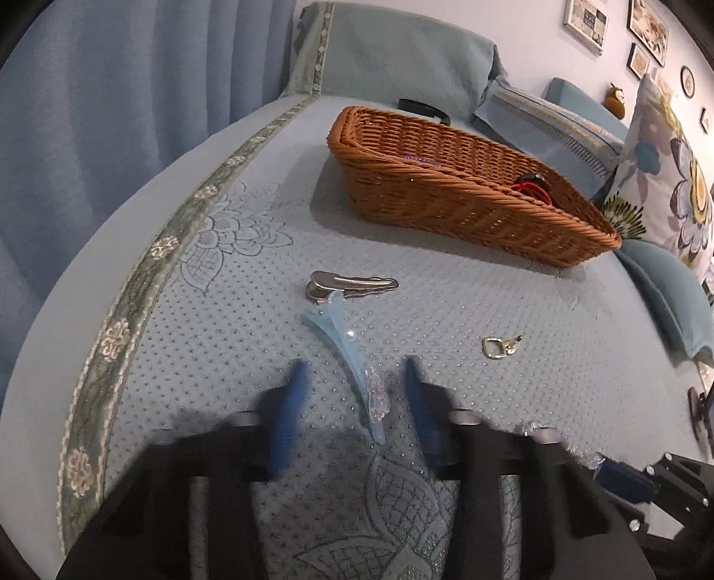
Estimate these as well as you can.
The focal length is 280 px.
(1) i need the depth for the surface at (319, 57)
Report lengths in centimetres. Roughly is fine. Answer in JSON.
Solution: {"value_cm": 79}
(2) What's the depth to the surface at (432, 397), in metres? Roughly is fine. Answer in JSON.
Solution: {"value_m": 0.09}
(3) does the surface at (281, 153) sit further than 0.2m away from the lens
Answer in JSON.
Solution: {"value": true}
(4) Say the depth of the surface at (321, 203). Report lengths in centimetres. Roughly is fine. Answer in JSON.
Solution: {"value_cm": 23}
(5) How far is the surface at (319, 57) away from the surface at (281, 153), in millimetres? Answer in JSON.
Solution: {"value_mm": 858}
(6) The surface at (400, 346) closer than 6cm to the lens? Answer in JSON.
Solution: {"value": false}
